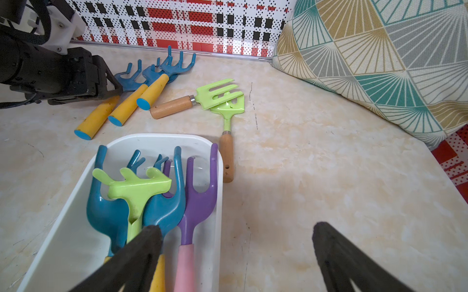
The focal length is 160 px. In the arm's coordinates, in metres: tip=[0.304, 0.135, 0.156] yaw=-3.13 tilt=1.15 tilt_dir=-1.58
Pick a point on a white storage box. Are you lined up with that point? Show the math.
White storage box: pixel (157, 137)
Spot straight below the gripper: (232, 263)
Error right in the picture ≈ -0.108 m
Error up in the picture ≈ 0.130 m
Picture right, in the arm's axes = (cos(yaw), sin(yaw)) = (cos(-3.13), sin(-3.13)) = (-1.000, -0.012)
Picture up, in the arm's axes = (-sin(yaw), cos(yaw)) = (0.012, -1.000)
Move = error right · picture right + error up · picture up = -0.108 · (-1.000, -0.012) + 0.130 · (0.012, -1.000) = (0.110, -0.129) m
Goal = tip + move = (0.304, 0.135) + (0.110, -0.129) = (0.414, 0.006) m
Distance to move = √(0.110² + (-0.129)²) = 0.170 m
Lined up (within 0.02 m)? 0.170 ≥ 0.02, so no
